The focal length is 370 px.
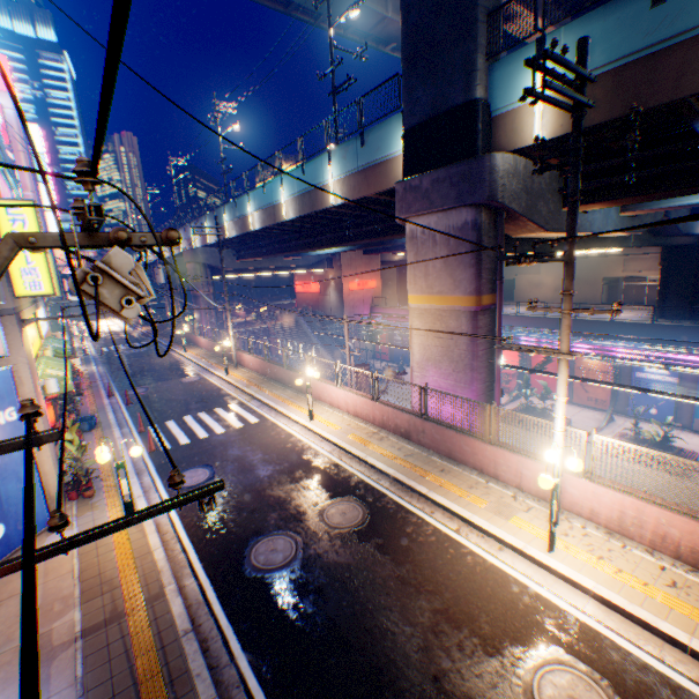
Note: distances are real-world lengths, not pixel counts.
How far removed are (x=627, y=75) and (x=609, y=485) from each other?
9399 millimetres

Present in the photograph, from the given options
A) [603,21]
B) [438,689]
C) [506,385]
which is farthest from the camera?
[506,385]

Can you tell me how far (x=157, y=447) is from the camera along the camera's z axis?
1457 cm

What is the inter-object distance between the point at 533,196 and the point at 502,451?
8.21 metres

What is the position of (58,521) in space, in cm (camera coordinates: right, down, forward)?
(-229, 135, 288)

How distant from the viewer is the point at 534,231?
13.2 metres

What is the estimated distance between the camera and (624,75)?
28.5 feet

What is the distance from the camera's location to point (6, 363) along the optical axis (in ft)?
29.5

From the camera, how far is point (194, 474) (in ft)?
40.9

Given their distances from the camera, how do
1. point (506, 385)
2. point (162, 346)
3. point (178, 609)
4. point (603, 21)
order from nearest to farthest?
point (178, 609)
point (603, 21)
point (506, 385)
point (162, 346)

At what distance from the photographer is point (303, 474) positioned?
12.1 m

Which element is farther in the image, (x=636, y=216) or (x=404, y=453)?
(x=636, y=216)

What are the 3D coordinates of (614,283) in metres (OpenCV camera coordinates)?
(31.95, -7.94, 45.03)

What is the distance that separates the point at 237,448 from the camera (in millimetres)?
14118

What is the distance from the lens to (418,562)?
820 centimetres

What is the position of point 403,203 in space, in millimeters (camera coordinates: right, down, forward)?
(1991, -5340, 13603)

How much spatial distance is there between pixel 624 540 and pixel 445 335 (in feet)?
24.4

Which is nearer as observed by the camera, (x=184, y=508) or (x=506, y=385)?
(x=184, y=508)

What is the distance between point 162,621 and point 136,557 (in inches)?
86.2

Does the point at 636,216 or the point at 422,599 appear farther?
the point at 636,216

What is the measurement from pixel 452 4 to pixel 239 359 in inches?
856

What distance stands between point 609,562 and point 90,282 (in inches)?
395

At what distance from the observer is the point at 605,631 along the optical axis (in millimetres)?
6471
